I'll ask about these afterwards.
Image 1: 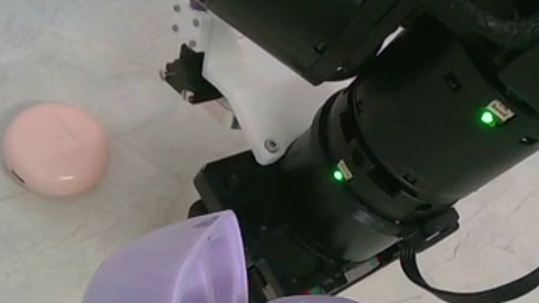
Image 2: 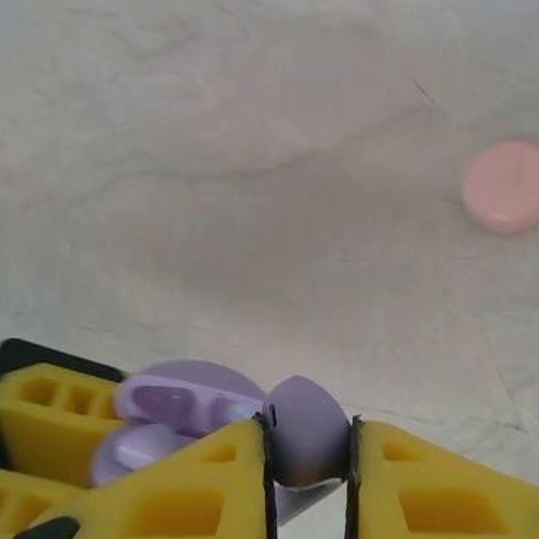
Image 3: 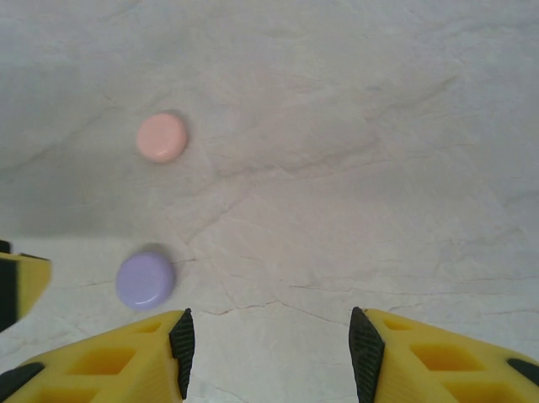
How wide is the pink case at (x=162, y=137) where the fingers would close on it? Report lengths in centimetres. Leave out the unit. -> 5.0
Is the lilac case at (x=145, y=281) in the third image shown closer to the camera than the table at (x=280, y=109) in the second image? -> Yes
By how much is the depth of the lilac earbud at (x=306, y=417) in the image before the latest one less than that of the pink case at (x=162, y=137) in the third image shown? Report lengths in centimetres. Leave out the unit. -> 22.4
